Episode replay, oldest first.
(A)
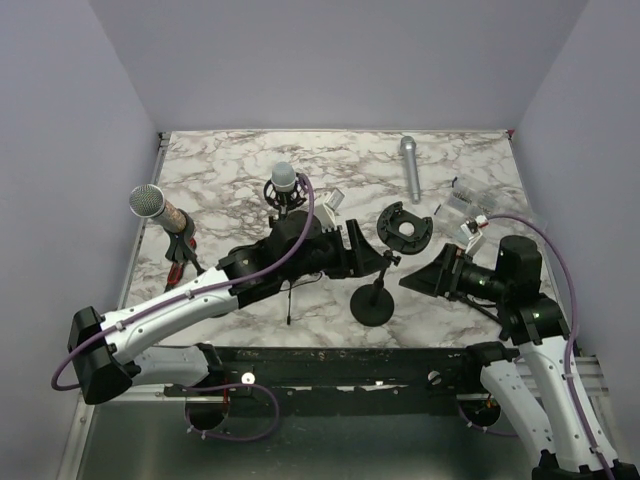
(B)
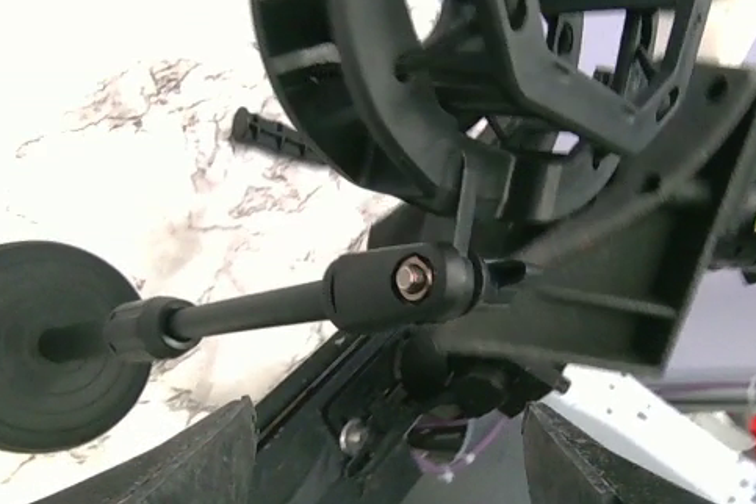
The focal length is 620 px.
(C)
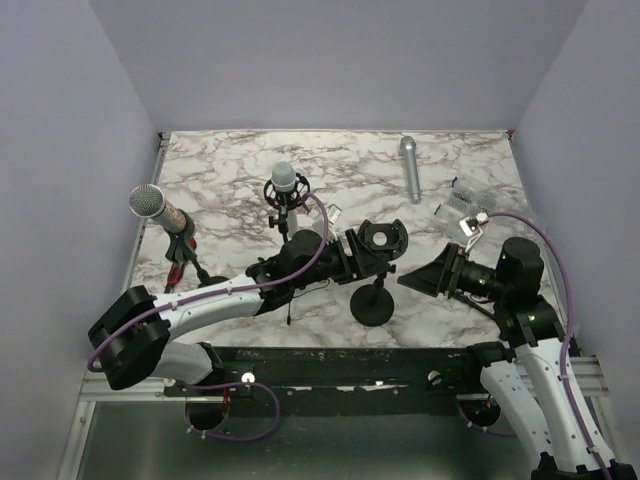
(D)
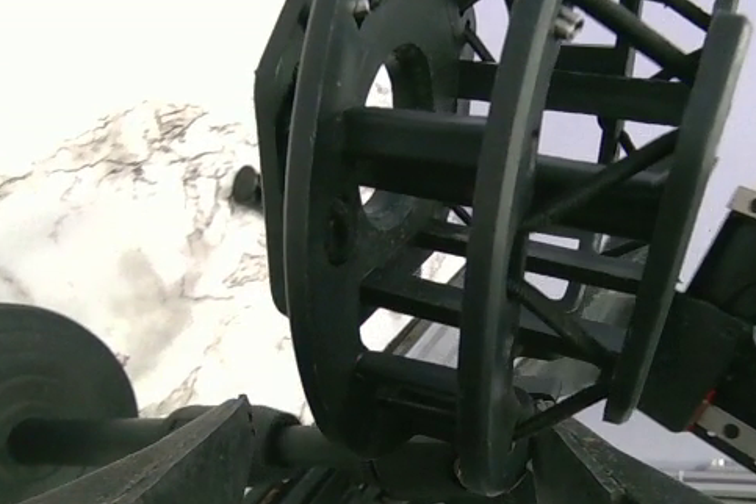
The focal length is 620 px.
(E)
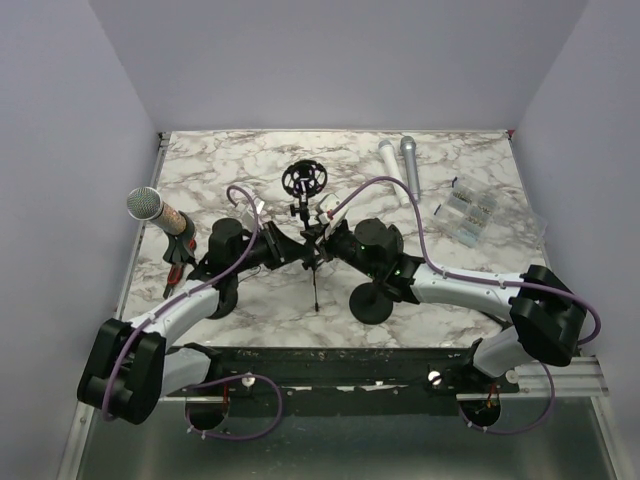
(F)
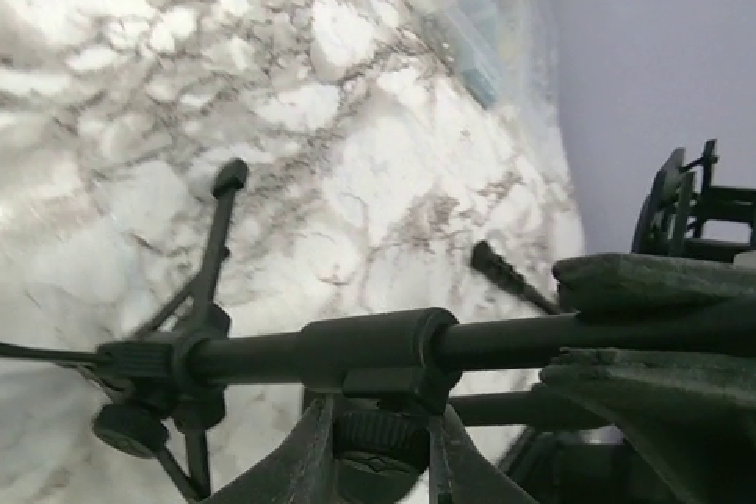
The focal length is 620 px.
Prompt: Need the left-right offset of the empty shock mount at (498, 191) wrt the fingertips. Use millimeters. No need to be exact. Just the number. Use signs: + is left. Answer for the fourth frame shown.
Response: -17

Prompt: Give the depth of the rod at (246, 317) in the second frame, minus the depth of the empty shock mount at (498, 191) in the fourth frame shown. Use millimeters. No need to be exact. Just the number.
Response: 112

